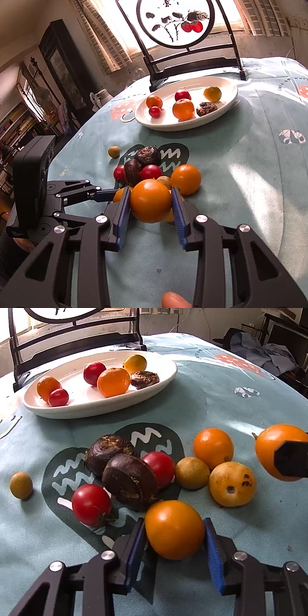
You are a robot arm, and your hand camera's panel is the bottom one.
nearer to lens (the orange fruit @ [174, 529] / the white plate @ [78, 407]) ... The orange fruit
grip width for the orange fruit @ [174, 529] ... 3.6 centimeters
